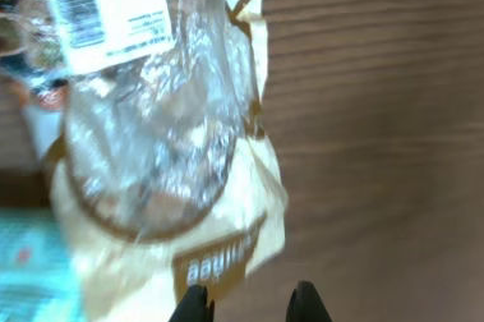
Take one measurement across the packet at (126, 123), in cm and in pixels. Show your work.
Real size ≈ 12.7 cm
Endpoints: (40, 155), (266, 73)
Size in pixels = √((266 - 40)² + (155 - 73)²) = 240 px
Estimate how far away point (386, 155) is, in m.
0.331
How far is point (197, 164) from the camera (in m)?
0.223
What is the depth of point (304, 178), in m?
0.297
